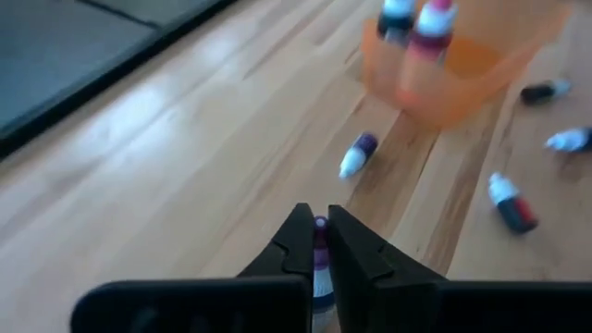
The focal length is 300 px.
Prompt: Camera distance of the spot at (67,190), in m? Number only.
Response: 0.27

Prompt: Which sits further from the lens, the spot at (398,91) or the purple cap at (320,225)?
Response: spot at (398,91)

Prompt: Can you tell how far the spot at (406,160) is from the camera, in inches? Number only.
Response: 11

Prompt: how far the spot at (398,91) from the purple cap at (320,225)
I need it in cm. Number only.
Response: 25

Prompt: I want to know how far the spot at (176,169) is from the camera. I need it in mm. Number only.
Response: 283

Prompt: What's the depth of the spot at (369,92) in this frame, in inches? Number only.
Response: 13

